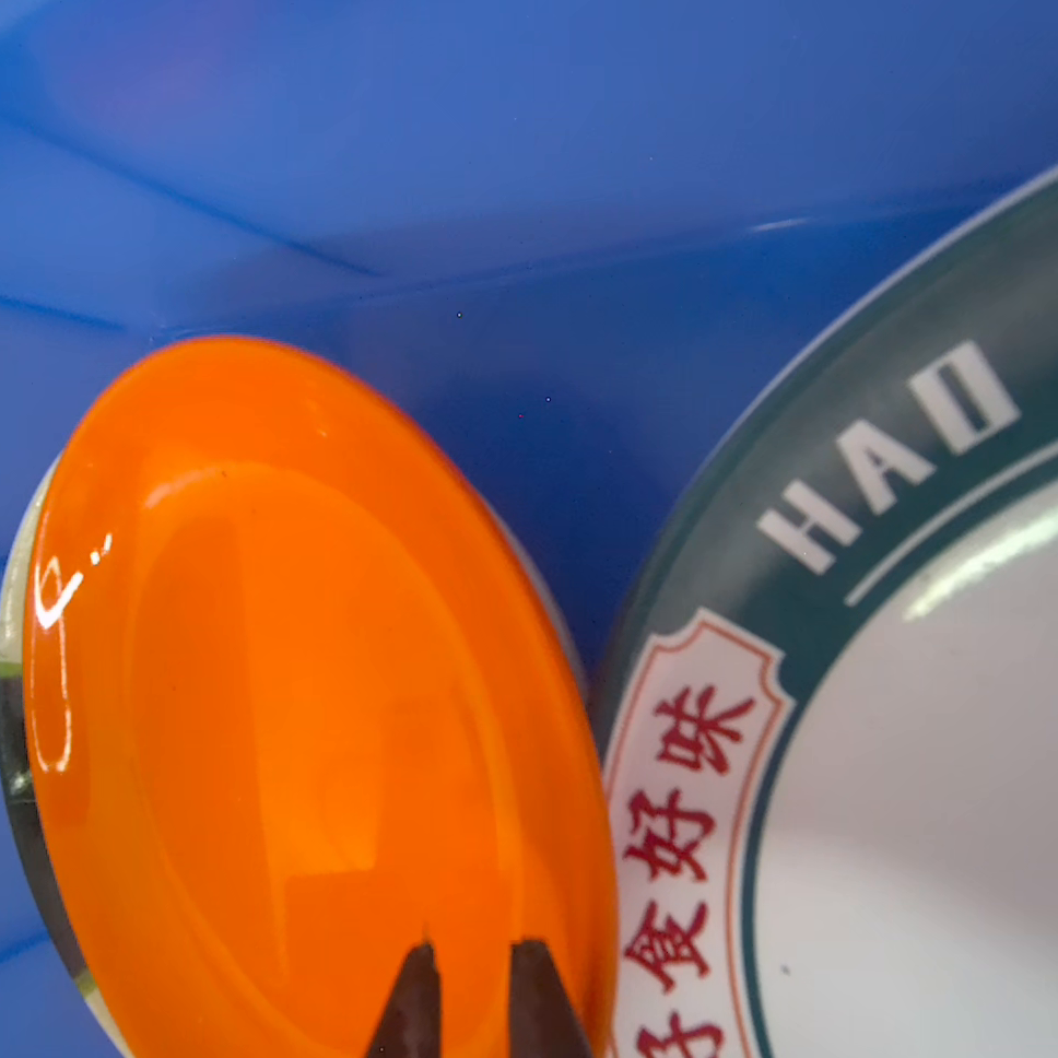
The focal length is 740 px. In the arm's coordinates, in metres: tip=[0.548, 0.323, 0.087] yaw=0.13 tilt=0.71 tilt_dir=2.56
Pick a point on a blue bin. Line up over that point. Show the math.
Blue bin: at (541, 168)
Going straight down, the gripper lands at: (521, 931)
Error right in the picture: about 0.003 m
Error up in the picture: about 0.102 m
Picture right, in the arm's axes = (cos(yaw), sin(yaw)) = (cos(0.13), sin(0.13)) = (0.992, 0.130)
Picture up, in the arm's axes = (-sin(yaw), cos(yaw)) = (-0.130, 0.992)
Move = error right * picture right + error up * picture up = 0.003 * (0.992, 0.130) + 0.102 * (-0.130, 0.992) = (-0.010, 0.102) m
Goal = tip + move = (0.548, 0.323) + (-0.010, 0.102) = (0.538, 0.425) m
Distance to move = sqrt((-0.010)^2 + 0.102^2) = 0.102 m
Already lined up (within 0.02 m)? 0.102 >= 0.02, so no
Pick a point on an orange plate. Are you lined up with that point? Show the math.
Orange plate: at (315, 756)
Going straight down, the gripper lands at: (521, 931)
Error right in the picture: about -0.051 m
Error up in the picture: about 0.015 m
Picture right, in the arm's axes = (cos(yaw), sin(yaw)) = (cos(0.13), sin(0.13)) = (0.992, 0.130)
Picture up, in the arm's axes = (-sin(yaw), cos(yaw)) = (-0.130, 0.992)
Move = error right * picture right + error up * picture up = -0.051 * (0.992, 0.130) + 0.015 * (-0.130, 0.992) = (-0.053, 0.008) m
Goal = tip + move = (0.548, 0.323) + (-0.053, 0.008) = (0.495, 0.331) m
Distance to move = sqrt((-0.053)^2 + 0.008^2) = 0.054 m
Lined up (within 0.02 m)? 0.054 >= 0.02, so no
